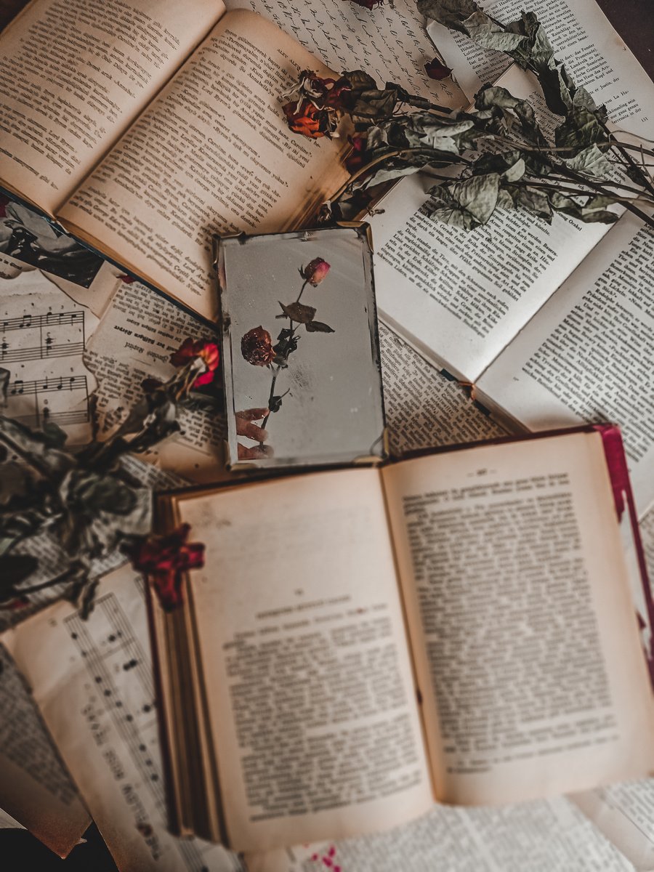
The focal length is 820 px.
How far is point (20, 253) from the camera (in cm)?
51.7
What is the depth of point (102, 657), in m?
0.464
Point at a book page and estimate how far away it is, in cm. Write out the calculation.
Position in the image: (304, 659)
Edges: (283, 481), (328, 834)
Span in pixels = √((328 − 283)² + (834 − 481)²) = 356 px
Physical span ≈ 19.5 cm
Depth = focal length × physical span / span in pixels = 820 × 19.5 / 356 = 44.9 cm
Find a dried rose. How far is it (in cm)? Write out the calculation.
Position in the image: (167, 562)
Edges: (164, 607), (169, 533)
Span in pixels = √((169 − 164)² + (607 − 533)²) = 74 px
Physical span ≈ 4.0 cm
Depth = focal length × physical span / span in pixels = 820 × 4.0 / 74 = 44.3 cm
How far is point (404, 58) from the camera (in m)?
0.536
